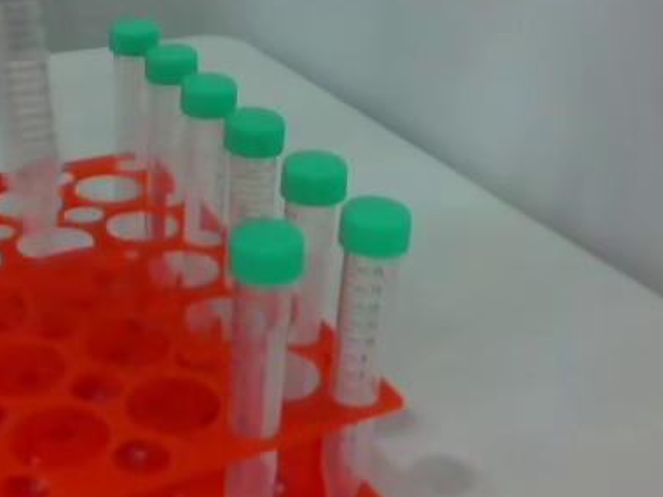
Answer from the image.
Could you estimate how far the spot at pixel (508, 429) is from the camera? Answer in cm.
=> I'd estimate 45.2 centimeters.
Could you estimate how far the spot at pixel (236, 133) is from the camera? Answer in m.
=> Close to 0.378 meters.
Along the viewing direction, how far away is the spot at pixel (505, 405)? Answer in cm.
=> Approximately 46.5 centimeters.
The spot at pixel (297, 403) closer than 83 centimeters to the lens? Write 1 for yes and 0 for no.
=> 1
